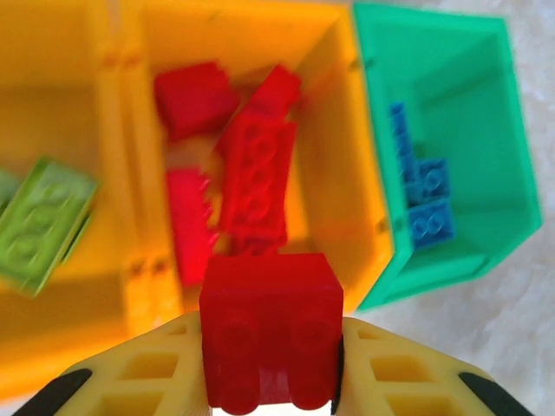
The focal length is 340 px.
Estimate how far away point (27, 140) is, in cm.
19.3
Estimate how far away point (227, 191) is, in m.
0.188
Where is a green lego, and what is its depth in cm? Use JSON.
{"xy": [45, 214], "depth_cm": 17.3}
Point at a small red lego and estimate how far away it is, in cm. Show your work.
Pixel: (272, 308)
Opposite edges: (203, 336), (341, 331)
Apparent size = sqrt((341 - 203)**2 + (336 - 331)**2) = 138 px
True size ~ 3.0 cm
Depth = focal length * true size / apparent size = 340 * 3.0 / 138 = 7.4 cm
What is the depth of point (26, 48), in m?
0.162
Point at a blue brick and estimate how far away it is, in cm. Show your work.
Pixel: (430, 220)
Opposite edges: (426, 204), (436, 243)
Apparent size = sqrt((436 - 426)**2 + (243 - 204)**2) = 40 px
True size ~ 3.1 cm
Depth = focal length * true size / apparent size = 340 * 3.1 / 40 = 26.4 cm
